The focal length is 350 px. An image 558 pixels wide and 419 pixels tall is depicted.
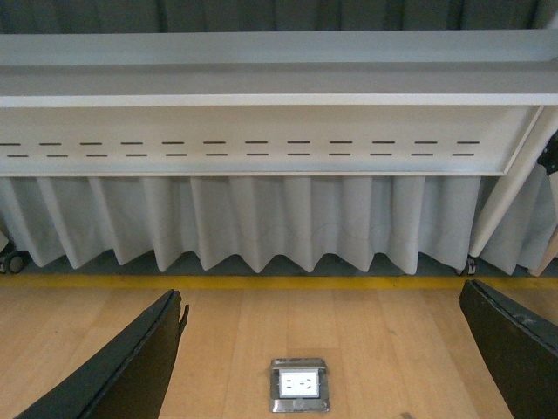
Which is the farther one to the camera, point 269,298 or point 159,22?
point 269,298

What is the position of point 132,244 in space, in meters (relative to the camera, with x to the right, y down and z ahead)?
(-0.384, 0.081, 0.903)

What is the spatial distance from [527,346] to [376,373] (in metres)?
0.698

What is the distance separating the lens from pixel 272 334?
78.0 cm

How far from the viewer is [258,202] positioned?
2.694ft

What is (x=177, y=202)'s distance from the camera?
871mm

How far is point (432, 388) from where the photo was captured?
659 mm

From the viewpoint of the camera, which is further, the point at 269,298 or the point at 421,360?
the point at 269,298

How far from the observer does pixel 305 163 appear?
0.744m

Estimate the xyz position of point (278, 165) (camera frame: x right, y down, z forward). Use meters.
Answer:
(-0.002, -0.104, 0.753)

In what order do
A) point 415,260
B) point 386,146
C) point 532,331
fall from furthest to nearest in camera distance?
1. point 415,260
2. point 386,146
3. point 532,331

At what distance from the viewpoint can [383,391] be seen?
0.659 m

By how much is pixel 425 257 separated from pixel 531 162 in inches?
14.99

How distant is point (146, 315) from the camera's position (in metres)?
0.085

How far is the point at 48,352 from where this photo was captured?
748 mm

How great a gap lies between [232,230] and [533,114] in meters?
0.692

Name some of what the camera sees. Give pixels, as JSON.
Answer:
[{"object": "floor socket", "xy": [298, 385]}]

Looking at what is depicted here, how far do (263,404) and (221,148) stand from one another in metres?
0.508
